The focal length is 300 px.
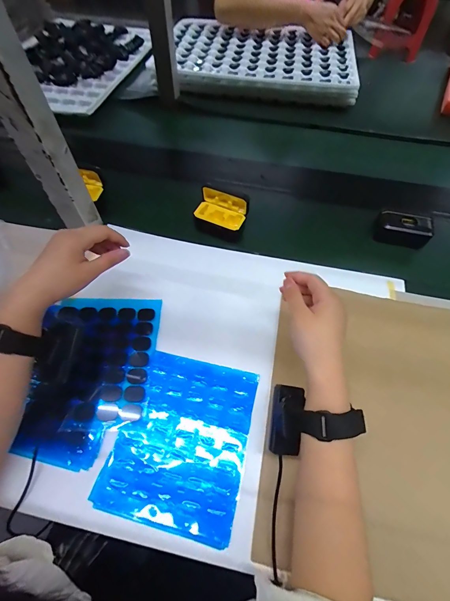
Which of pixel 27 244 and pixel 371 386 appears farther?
pixel 27 244

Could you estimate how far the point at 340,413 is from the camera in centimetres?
27.5

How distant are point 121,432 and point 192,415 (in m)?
0.087

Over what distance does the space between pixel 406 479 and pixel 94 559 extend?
1.338ft

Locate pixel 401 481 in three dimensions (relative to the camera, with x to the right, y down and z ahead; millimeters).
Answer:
(208, 214, 349)

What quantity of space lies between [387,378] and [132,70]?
3.198 ft

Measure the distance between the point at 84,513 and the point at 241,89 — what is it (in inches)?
33.88

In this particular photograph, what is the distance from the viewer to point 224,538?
308 mm

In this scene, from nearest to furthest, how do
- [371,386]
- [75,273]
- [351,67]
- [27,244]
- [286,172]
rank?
[75,273] < [371,386] < [27,244] < [286,172] < [351,67]

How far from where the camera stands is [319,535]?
261 millimetres

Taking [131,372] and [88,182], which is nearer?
[131,372]

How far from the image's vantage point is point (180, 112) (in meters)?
0.743

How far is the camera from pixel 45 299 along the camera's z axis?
1.065 ft

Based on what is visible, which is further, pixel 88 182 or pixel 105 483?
pixel 88 182

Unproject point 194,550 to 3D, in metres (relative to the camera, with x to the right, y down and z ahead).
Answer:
(-0.032, 0.256, 0.304)

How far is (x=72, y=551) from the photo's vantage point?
1.249ft

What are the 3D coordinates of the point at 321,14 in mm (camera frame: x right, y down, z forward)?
(262, -775, 803)

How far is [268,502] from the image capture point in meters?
0.325

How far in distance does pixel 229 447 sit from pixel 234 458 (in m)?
0.013

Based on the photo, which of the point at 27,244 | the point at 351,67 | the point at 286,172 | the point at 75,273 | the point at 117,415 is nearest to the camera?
the point at 75,273

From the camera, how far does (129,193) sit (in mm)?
574

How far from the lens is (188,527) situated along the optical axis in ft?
1.033

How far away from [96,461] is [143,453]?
53 mm
